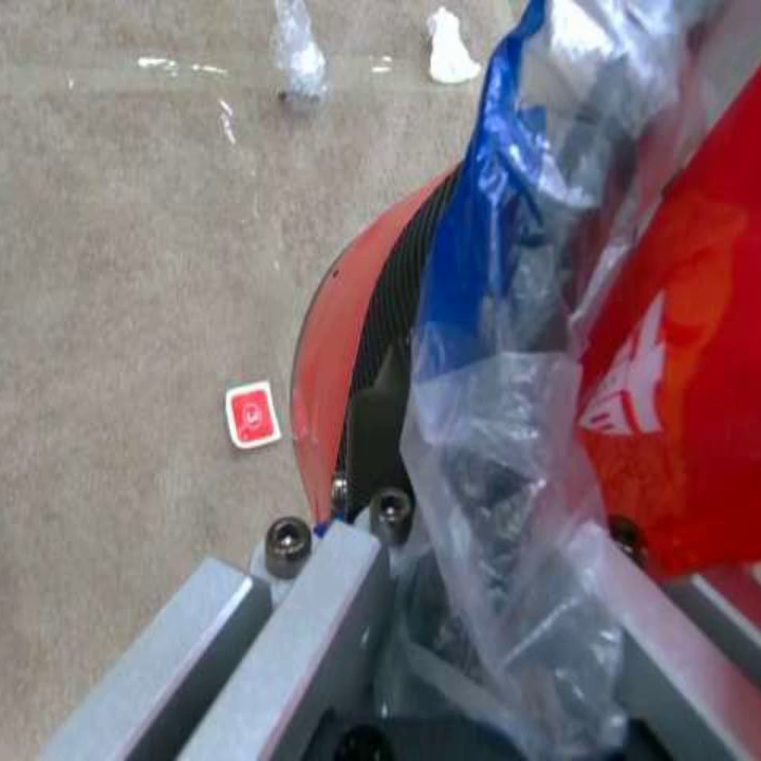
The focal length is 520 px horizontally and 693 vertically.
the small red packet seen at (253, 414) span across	4.9cm
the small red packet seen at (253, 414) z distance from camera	52.4cm
